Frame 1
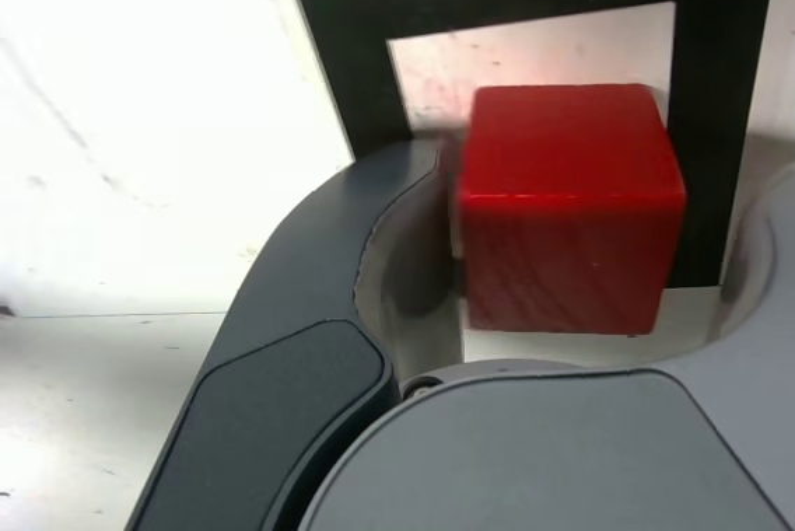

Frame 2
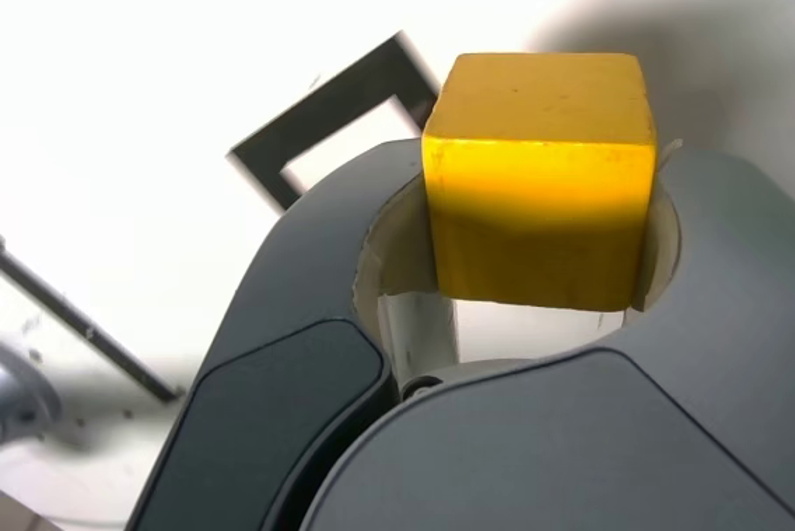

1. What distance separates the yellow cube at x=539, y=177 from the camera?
9.3 cm
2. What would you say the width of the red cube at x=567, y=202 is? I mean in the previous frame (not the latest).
3.9 cm
